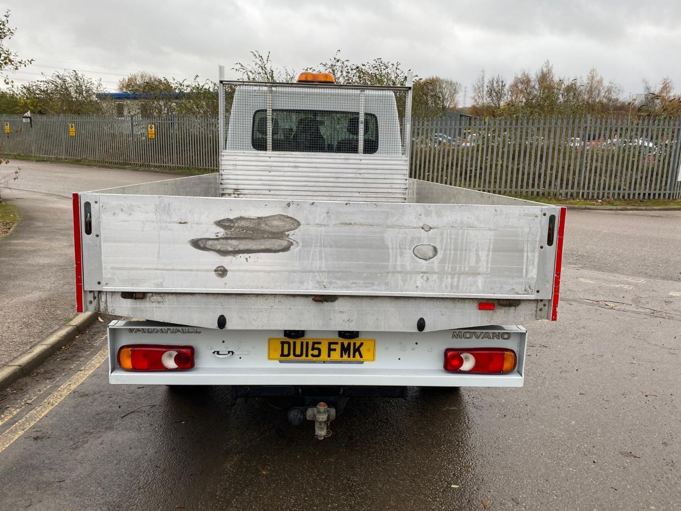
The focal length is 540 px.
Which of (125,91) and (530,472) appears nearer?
(530,472)

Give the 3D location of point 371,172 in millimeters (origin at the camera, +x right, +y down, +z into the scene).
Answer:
(324, -873, 5660)

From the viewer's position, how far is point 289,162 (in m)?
5.64

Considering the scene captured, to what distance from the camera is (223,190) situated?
222 inches

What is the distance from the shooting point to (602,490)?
9.44 feet

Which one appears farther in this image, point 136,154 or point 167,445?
point 136,154

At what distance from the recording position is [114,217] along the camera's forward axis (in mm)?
2477

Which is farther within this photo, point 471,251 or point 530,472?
point 530,472

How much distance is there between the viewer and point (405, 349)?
114 inches

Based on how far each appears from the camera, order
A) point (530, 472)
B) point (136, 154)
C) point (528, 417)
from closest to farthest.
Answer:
point (530, 472)
point (528, 417)
point (136, 154)

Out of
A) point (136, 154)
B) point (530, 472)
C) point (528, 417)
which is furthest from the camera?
point (136, 154)

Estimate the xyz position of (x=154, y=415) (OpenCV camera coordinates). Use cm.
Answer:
(-123, 106, 360)

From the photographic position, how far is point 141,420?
3524 mm

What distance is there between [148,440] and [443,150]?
48.5 feet

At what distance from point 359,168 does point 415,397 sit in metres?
2.61

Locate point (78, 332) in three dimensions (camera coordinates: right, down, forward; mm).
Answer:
(-2470, 728, 5113)

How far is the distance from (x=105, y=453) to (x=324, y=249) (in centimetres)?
184

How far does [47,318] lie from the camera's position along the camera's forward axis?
5.23 m

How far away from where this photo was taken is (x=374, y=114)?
6.10 m

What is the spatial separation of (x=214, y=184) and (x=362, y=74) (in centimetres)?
1448

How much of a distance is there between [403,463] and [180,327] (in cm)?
148

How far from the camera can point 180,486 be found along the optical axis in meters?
2.84

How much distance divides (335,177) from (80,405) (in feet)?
10.4
